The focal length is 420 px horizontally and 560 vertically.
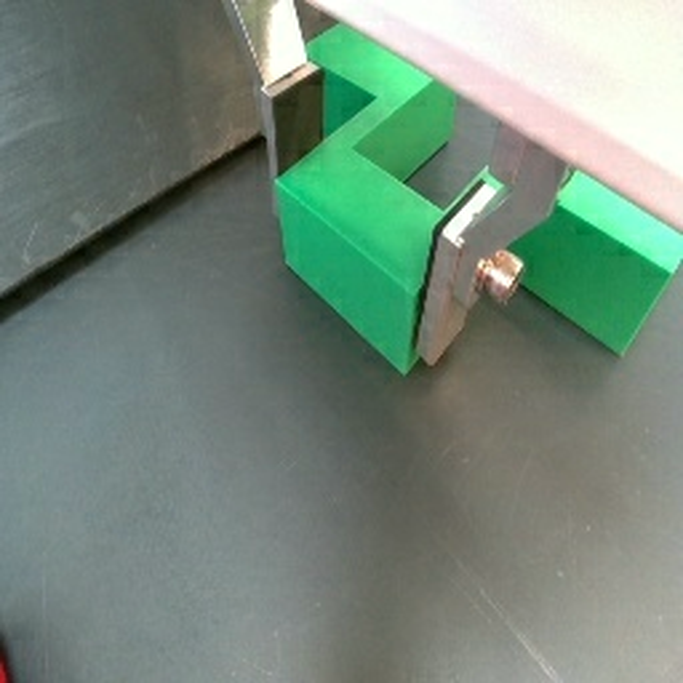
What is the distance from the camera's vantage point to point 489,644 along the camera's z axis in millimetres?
101

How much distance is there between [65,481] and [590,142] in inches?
5.78

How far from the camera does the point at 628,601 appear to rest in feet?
0.341

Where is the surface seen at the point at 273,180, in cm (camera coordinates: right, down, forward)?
(-2.4, -4.9, 16.5)

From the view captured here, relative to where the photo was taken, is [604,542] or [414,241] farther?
[414,241]

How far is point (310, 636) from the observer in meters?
0.103

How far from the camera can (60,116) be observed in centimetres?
16.2

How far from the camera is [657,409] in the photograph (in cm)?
12.9

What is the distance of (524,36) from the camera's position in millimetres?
63

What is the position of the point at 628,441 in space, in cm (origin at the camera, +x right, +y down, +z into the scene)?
(8.9, 2.2, 12.5)

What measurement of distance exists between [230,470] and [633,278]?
13.9cm

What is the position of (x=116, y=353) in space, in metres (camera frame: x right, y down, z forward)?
(-0.078, 0.002, 0.150)

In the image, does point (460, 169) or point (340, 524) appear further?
point (460, 169)

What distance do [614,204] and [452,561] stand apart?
11.0 centimetres

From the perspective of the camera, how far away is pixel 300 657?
0.332 feet

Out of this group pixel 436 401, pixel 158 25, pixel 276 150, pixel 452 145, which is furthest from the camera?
pixel 452 145

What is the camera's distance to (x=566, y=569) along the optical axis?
0.355 feet

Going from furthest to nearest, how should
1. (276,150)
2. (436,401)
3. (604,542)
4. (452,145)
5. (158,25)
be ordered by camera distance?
(452,145)
(158,25)
(276,150)
(436,401)
(604,542)

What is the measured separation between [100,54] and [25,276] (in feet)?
0.240

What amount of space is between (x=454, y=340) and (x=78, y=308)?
14.3cm

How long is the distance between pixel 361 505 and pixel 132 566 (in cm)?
6.4

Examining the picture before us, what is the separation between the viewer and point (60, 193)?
6.39 inches

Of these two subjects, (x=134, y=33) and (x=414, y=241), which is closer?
(x=414, y=241)
